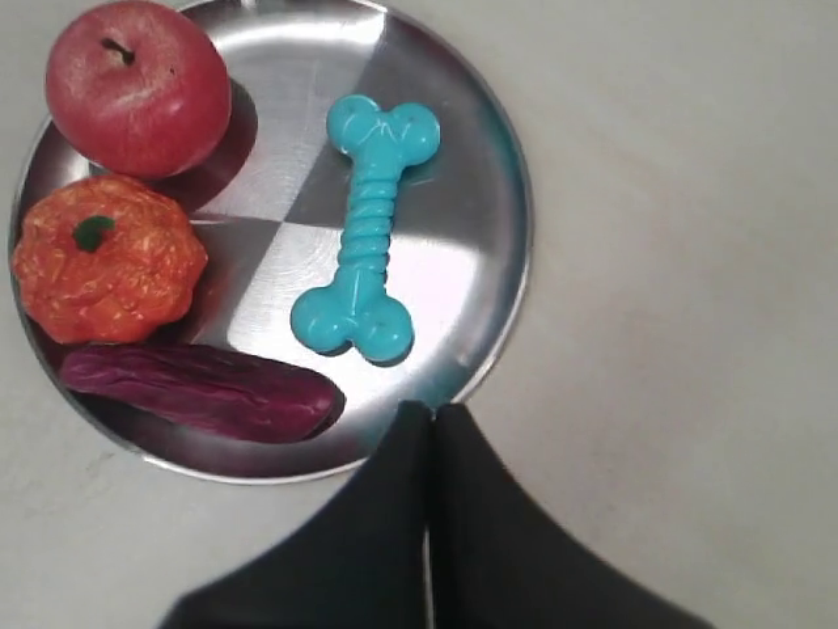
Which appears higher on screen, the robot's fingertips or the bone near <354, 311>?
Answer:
the bone near <354, 311>
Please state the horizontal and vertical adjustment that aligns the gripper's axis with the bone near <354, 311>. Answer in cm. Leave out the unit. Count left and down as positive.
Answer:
+3.0, +4.4
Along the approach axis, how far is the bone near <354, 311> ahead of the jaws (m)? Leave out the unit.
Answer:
0.183
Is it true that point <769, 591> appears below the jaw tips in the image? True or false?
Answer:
true
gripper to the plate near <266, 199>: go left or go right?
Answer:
left
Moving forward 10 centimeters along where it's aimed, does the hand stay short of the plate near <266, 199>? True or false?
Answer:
true
